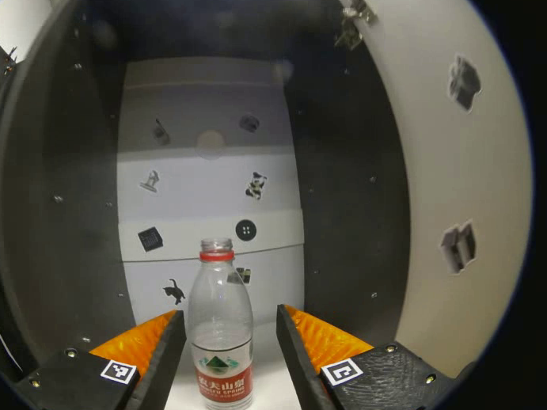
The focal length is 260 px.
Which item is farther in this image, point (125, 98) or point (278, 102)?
point (278, 102)

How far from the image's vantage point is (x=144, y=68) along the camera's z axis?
15.81 inches

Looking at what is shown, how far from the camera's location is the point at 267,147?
1.571ft

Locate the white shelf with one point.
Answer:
(272, 398)

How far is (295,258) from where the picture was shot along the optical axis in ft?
1.543

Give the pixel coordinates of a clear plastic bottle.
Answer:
(221,331)

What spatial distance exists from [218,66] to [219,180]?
0.289 metres

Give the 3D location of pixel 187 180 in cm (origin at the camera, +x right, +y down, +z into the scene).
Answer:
(-15.0, -4.7, 41.9)

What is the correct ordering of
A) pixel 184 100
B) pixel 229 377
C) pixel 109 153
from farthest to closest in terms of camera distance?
pixel 184 100
pixel 109 153
pixel 229 377

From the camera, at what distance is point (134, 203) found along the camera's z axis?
38.1 cm

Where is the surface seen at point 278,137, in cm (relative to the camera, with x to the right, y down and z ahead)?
(1.2, -15.2, 48.7)

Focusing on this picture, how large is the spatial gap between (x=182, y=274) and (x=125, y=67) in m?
0.488

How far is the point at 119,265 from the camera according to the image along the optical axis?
0.346m

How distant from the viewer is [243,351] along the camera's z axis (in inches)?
7.40

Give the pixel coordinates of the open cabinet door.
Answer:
(461, 161)

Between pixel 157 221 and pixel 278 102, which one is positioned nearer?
pixel 157 221

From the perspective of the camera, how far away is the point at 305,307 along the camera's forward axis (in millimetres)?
457

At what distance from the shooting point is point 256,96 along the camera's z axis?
48.1cm

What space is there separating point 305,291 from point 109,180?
419mm

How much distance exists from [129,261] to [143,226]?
0.075m
